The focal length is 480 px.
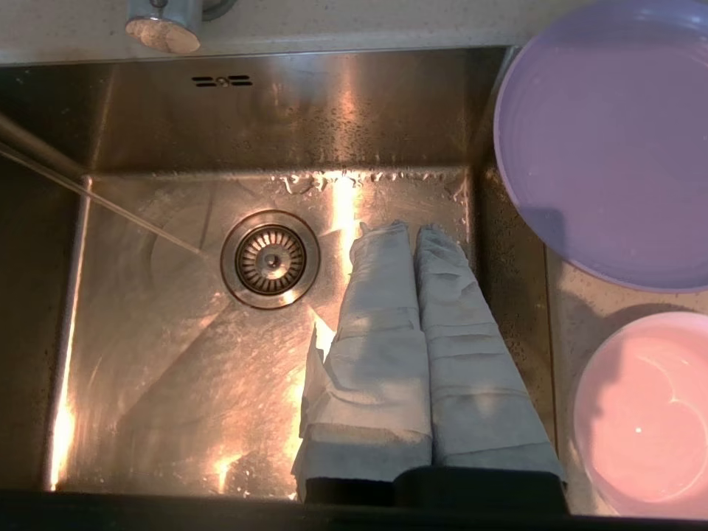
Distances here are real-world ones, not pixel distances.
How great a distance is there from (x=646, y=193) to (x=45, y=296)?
0.561m

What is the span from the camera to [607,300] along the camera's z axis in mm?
298

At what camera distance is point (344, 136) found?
1.600ft

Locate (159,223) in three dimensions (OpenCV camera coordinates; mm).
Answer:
(-225, -48, 553)

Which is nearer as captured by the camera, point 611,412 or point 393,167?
point 611,412

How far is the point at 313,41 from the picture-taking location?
36.6 cm

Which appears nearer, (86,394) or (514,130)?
(514,130)

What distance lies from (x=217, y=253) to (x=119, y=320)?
0.131 m

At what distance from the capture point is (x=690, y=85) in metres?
0.314

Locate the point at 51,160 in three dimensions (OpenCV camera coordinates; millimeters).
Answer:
(-324, -113, 511)

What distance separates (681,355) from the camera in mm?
292

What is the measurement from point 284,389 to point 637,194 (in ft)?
1.223

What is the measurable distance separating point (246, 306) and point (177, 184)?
174 millimetres

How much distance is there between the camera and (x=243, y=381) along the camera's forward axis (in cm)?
51.1

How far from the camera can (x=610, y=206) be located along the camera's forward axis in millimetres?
304

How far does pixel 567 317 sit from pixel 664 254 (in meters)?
0.071

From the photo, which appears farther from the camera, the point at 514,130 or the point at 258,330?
the point at 258,330

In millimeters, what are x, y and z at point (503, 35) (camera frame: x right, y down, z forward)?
(112, -173, 353)

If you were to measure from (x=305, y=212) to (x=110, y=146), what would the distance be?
21.6cm

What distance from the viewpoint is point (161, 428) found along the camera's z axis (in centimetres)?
50.5

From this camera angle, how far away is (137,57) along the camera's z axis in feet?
1.211
